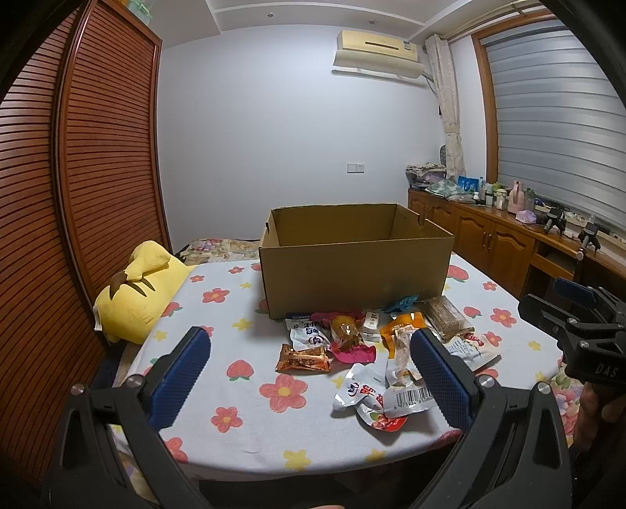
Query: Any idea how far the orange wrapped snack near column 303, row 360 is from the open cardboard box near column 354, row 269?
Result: 5.7 in.
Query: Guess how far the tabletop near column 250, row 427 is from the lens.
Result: 7.9 in.
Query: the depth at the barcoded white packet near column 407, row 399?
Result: 7.6 in.
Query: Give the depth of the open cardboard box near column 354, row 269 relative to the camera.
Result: 13.4 in.
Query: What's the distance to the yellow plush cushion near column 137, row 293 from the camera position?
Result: 20.7 in.
